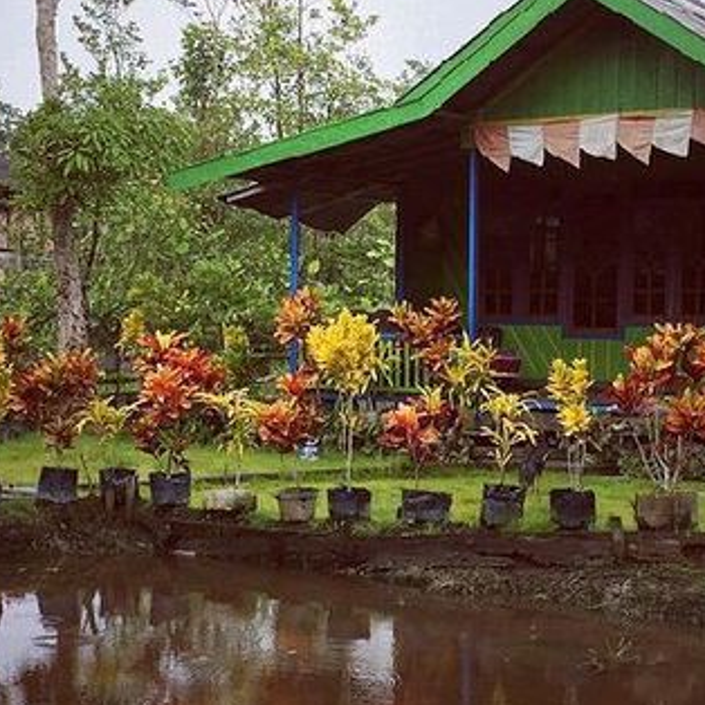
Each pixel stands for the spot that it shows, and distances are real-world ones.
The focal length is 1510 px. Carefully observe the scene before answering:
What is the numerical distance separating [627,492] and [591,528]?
2.63 metres

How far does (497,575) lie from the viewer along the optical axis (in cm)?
950

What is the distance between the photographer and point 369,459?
15079 millimetres

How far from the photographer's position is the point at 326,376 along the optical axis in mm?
11452

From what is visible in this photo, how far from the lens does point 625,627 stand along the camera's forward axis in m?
8.42

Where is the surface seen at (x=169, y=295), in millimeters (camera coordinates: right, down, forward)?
(-2565, -794, 21337)

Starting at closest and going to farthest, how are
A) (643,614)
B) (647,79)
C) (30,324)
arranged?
(643,614)
(647,79)
(30,324)

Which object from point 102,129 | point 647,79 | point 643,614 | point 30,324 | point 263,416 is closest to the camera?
point 643,614

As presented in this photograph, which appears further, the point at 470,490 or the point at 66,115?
the point at 66,115

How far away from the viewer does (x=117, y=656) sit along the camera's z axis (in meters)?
7.88

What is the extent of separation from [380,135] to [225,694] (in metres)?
9.15

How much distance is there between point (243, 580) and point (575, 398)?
2691 millimetres

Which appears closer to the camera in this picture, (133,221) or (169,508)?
(169,508)

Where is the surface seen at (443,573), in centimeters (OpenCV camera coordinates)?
(59, 143, 969)

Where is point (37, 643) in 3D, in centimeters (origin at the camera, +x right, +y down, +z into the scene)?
(-173, 159, 820)

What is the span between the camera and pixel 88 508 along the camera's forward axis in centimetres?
1123

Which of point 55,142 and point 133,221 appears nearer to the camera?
point 55,142

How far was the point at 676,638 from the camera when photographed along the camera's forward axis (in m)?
8.09

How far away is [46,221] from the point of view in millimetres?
24959

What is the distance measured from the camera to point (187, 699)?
699 centimetres

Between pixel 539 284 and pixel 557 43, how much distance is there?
2.84 metres

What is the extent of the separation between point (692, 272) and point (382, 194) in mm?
4290

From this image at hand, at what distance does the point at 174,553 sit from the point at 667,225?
755 cm
